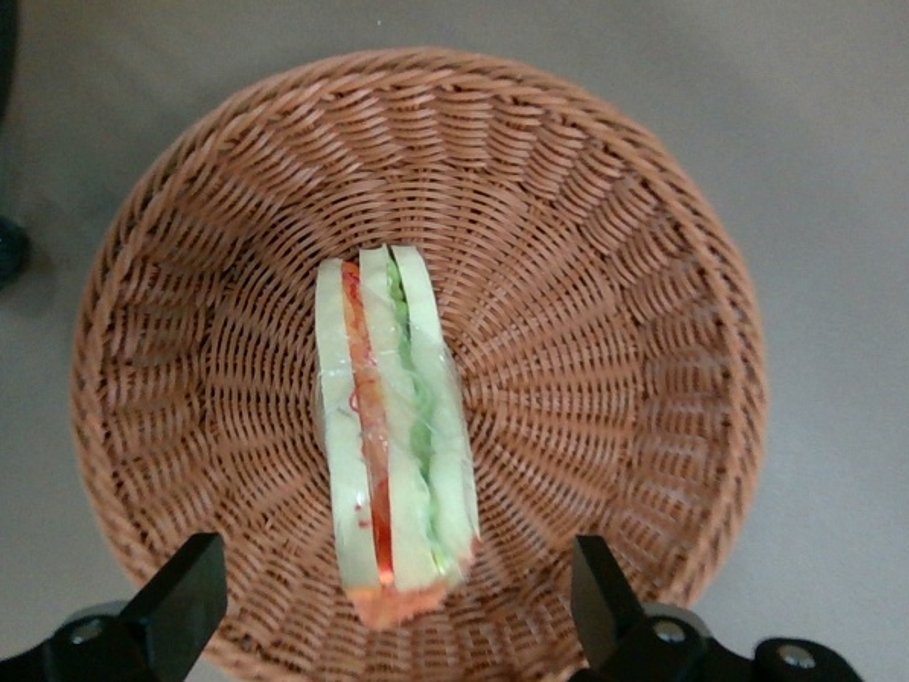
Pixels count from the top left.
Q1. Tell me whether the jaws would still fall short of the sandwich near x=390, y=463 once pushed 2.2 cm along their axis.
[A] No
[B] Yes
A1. [B]

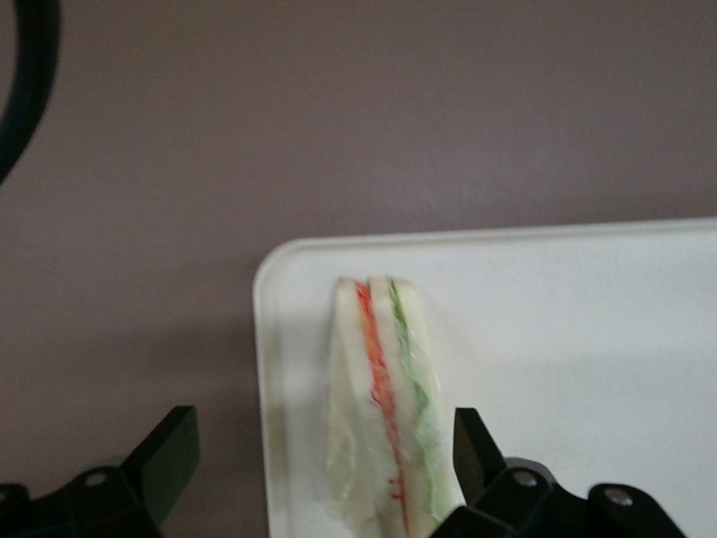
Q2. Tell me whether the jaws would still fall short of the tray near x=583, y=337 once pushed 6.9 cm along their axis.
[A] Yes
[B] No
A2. [A]

